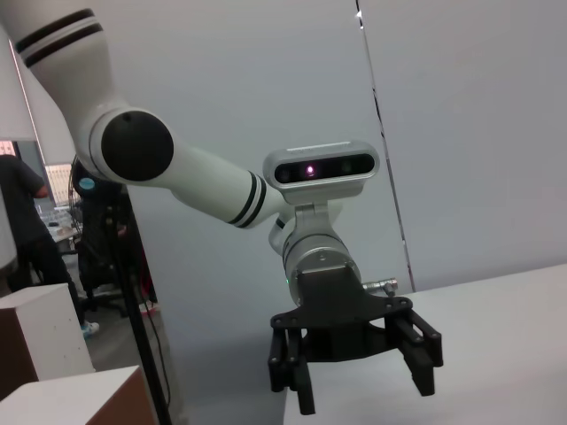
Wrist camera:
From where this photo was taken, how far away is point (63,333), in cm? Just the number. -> 285
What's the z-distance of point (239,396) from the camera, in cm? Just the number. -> 95
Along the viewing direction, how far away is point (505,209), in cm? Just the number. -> 88
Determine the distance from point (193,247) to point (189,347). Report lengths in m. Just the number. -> 0.18
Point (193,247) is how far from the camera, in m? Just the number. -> 0.91
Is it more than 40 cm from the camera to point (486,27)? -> Yes.
